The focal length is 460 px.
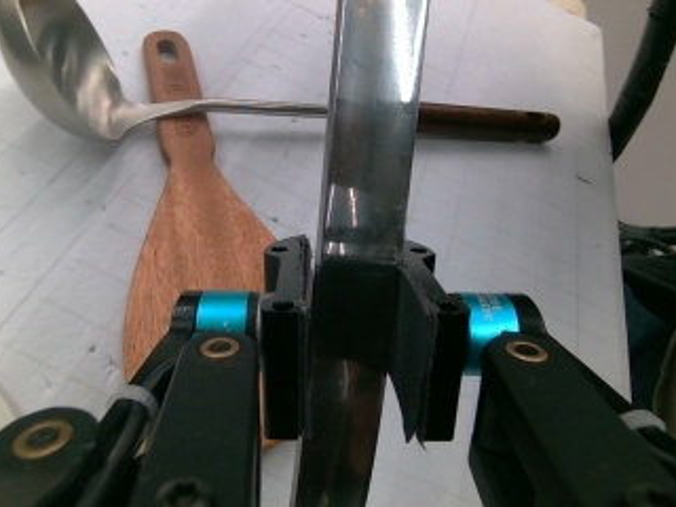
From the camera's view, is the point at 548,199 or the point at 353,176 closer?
the point at 353,176

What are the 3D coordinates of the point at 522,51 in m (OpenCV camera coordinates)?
(0.146, -0.160, 0.374)

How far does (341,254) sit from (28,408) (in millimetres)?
123

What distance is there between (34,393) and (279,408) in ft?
0.373

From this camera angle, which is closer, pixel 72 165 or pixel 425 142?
pixel 72 165

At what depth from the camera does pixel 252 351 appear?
6.8 centimetres

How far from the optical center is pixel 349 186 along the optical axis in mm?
89

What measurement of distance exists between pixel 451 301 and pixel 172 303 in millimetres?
119

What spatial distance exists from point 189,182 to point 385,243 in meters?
0.133

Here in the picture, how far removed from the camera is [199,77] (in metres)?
0.245

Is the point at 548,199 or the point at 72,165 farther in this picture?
the point at 548,199

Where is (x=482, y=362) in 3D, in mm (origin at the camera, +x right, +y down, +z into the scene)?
(23, 17, 75)

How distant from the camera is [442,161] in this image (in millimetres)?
269

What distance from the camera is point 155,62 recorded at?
228 millimetres

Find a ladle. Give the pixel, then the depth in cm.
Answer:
[51,72], 15.4 cm

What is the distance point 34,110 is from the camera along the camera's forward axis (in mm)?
200

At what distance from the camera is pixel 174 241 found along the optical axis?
17.9cm

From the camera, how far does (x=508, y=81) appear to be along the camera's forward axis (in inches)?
13.43
